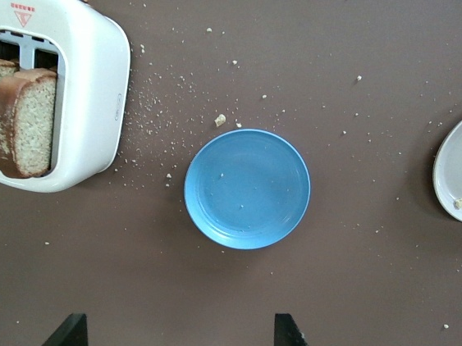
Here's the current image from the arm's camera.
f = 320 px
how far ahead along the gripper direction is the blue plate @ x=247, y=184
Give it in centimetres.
35.9 cm
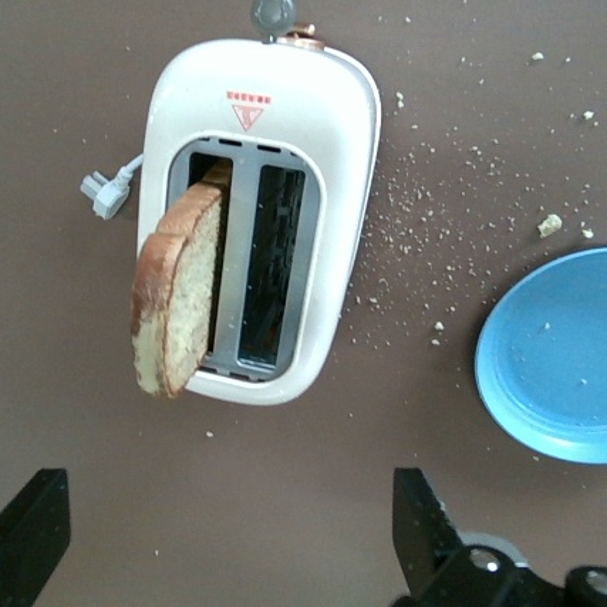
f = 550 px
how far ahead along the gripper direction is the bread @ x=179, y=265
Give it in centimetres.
10.5 cm
